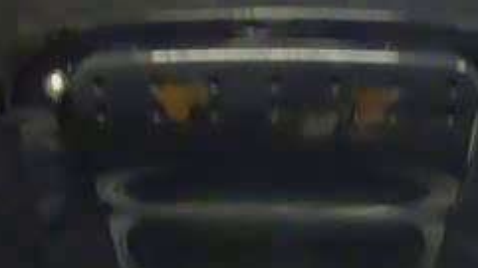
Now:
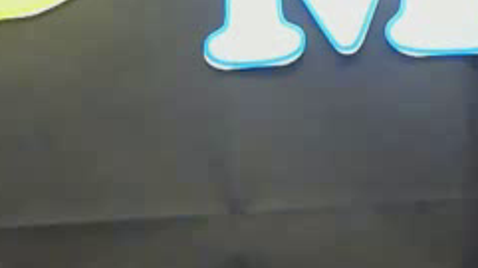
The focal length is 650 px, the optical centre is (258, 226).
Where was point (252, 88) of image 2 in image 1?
out of view
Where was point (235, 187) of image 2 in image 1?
out of view
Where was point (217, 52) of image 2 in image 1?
out of view
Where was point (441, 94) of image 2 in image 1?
out of view
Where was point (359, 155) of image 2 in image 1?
out of view
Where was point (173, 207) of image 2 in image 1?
out of view
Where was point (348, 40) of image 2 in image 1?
out of view
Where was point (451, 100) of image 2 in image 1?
out of view
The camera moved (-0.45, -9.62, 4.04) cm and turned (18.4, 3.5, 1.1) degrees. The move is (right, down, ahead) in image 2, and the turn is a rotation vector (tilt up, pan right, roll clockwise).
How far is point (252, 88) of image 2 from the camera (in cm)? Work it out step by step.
In image 1: out of view, so can't triangulate
Depth ≈ 71.6 cm
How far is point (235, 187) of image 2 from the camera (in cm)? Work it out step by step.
In image 1: out of view, so can't triangulate
Depth ≈ 72.9 cm
